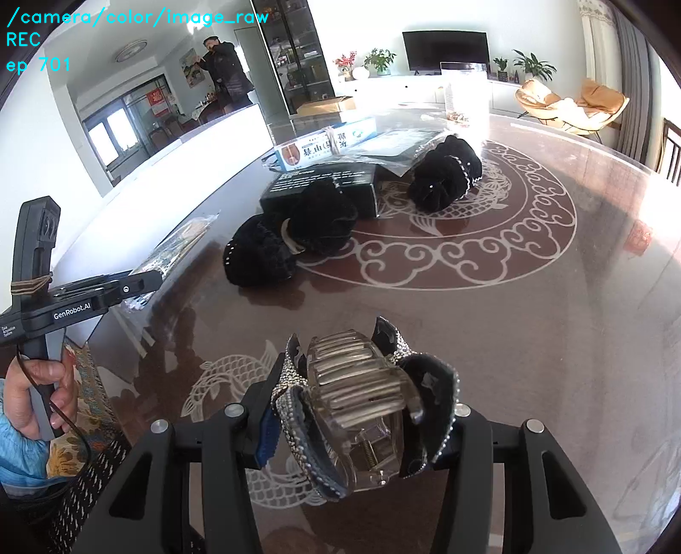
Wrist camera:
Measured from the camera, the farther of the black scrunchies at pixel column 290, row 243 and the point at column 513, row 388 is the black scrunchies at pixel column 290, row 243.
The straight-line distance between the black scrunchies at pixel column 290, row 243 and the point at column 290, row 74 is 3.738 meters.
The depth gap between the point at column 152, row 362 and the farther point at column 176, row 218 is 0.160 meters.
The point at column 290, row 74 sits 2.558 meters from the camera.
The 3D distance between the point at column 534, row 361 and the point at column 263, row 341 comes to 0.171 meters.
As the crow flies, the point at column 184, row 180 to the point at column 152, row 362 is 0.288 meters.
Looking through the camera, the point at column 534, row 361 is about 0.115 meters away.
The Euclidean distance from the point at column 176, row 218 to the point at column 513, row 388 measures 0.444 meters.
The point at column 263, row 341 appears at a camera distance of 0.166 meters.
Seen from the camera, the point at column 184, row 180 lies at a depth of 0.322 meters.
